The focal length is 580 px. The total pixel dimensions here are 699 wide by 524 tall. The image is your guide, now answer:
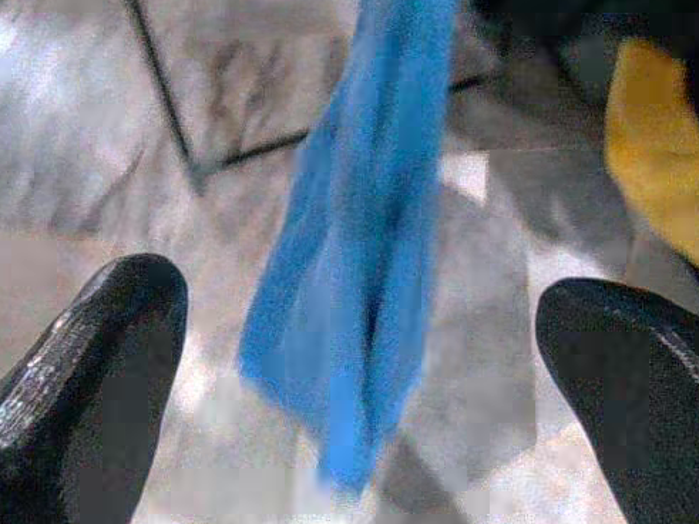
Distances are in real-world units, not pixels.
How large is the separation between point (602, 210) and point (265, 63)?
0.562m

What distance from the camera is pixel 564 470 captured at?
2.230 feet

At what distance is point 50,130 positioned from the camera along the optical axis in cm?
84.1

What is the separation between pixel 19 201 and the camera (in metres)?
0.791

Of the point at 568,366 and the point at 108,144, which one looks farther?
the point at 108,144

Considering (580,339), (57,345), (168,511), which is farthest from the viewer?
(168,511)

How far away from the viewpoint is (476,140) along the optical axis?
886mm

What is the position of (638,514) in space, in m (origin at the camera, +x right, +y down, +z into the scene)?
(0.038, 0.033, 0.076)

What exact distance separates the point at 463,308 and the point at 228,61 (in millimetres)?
529

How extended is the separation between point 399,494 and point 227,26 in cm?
75.7

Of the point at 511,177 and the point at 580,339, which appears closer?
the point at 580,339

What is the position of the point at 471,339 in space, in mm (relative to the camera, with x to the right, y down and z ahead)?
(158, 100, 741)

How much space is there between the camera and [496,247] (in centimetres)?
80.5

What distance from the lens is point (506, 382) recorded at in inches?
28.35

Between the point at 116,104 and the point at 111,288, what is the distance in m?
0.884

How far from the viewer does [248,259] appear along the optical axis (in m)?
0.765

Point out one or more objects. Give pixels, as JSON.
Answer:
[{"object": "blue shirt", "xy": [373, 208]}]

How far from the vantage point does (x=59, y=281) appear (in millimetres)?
742
